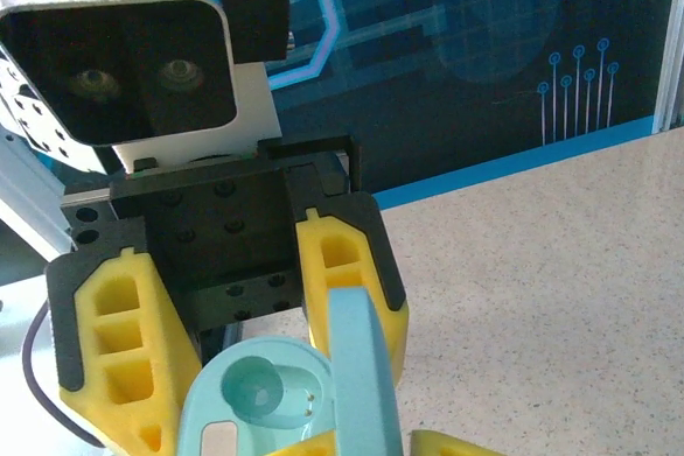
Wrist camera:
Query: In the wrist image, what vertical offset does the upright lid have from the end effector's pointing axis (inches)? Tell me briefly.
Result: Around 0.8 inches up, I think.
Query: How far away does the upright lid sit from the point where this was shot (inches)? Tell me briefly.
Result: Somewhere near 3.0 inches.
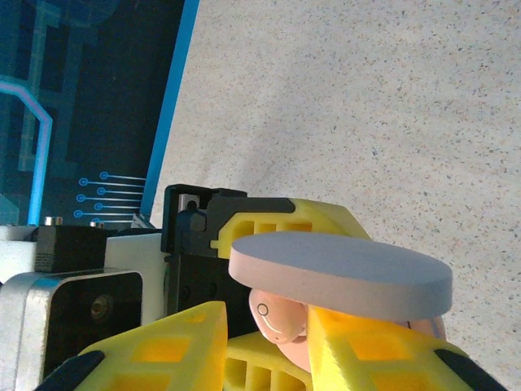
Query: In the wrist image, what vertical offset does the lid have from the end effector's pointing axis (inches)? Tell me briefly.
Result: Around 1.1 inches up, I think.
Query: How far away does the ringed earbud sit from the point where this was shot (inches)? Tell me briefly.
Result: Somewhere near 3.9 inches.
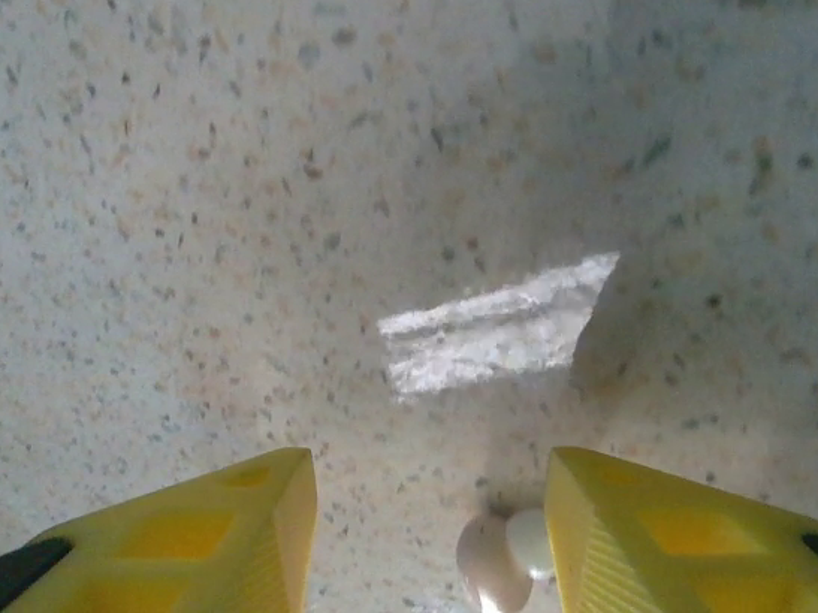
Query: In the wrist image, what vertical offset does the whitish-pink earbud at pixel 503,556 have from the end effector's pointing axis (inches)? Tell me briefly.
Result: Around 1.4 inches down, I think.
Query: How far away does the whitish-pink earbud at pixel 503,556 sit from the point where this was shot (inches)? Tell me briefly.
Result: Somewhere near 4.7 inches.
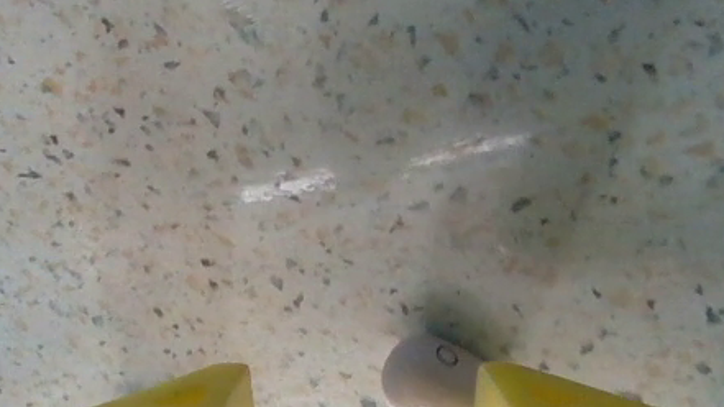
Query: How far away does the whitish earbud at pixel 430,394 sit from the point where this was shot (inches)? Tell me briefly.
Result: Somewhere near 4.2 inches.
